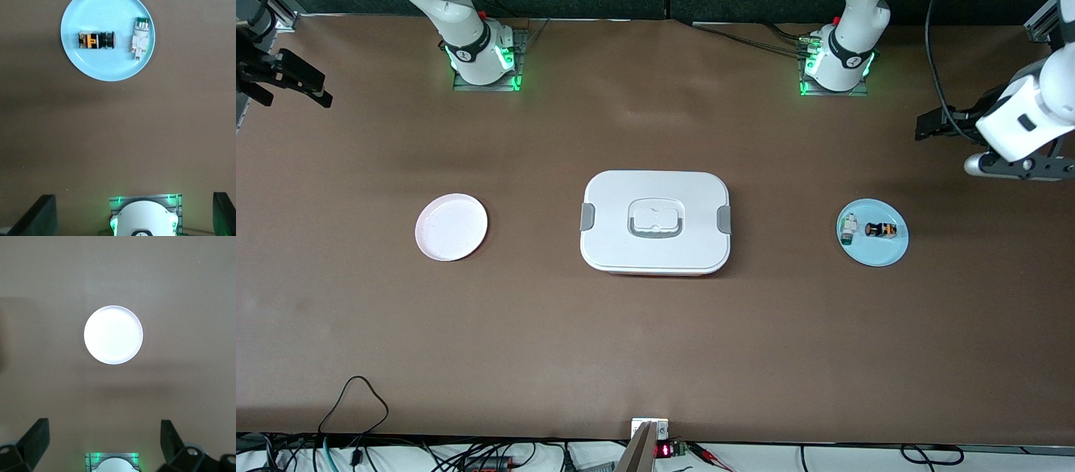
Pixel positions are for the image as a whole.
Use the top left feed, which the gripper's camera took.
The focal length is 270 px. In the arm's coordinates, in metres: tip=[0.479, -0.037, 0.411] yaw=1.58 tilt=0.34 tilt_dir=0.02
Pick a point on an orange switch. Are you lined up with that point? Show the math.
Orange switch: pixel (95, 40)
Where the gripper would land: (146, 47)
Error right in the picture ≈ -0.098 m
Error up in the picture ≈ 0.016 m
Picture right, in the arm's axes = (cos(yaw), sin(yaw)) = (cos(1.58), sin(1.58)) = (-0.009, 1.000)
Picture up, in the arm's axes = (-sin(yaw), cos(yaw)) = (-1.000, -0.009)
Move = error right × picture right + error up × picture up = -0.098 × (-0.009, 1.000) + 0.016 × (-1.000, -0.009) = (-0.015, -0.098) m
New position = tip + move = (0.479, -0.037) + (-0.015, -0.098) = (0.464, -0.135) m
Distance to move = √((-0.015)² + (-0.098)²) = 0.099 m
Lined up (within 0.02 m)? 0.099 ≥ 0.02, so no
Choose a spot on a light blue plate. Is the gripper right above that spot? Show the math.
Light blue plate: pixel (106, 65)
Where the gripper would land: (146, 47)
Error right in the picture ≈ -0.085 m
Error up in the picture ≈ -0.043 m
Picture right, in the arm's axes = (cos(yaw), sin(yaw)) = (cos(1.58), sin(1.58)) = (-0.009, 1.000)
Picture up, in the arm's axes = (-sin(yaw), cos(yaw)) = (-1.000, -0.009)
Move = error right × picture right + error up × picture up = -0.085 × (-0.009, 1.000) + (-0.043) × (-1.000, -0.009) = (0.044, -0.085) m
New position = tip + move = (0.479, -0.037) + (0.044, -0.085) = (0.523, -0.122) m
Distance to move = √(0.044² + (-0.085)²) = 0.096 m
Lined up (within 0.02 m)? 0.096 ≥ 0.02, so no
